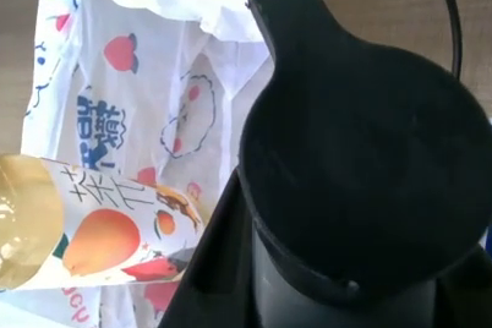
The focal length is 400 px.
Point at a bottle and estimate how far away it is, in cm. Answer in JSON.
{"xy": [38, 223], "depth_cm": 18.8}
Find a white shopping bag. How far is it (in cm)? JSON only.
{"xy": [152, 65], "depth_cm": 32.6}
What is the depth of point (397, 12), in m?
0.27
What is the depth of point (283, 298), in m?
0.07
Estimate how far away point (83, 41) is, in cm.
28.9
